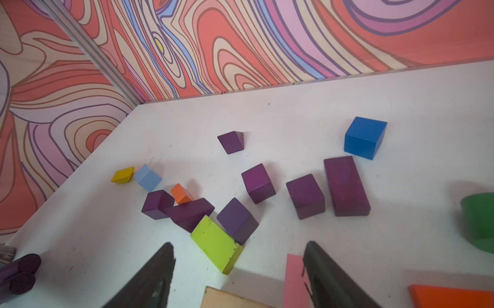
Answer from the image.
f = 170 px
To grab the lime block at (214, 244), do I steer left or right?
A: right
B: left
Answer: B: left
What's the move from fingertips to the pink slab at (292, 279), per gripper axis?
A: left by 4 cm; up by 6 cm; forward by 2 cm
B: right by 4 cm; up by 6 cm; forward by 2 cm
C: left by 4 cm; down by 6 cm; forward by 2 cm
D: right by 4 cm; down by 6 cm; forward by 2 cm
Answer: D: right by 4 cm; down by 6 cm; forward by 2 cm
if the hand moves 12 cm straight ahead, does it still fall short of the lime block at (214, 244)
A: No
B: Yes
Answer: A: No
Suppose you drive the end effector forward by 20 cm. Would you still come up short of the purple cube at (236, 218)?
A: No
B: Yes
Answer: A: No
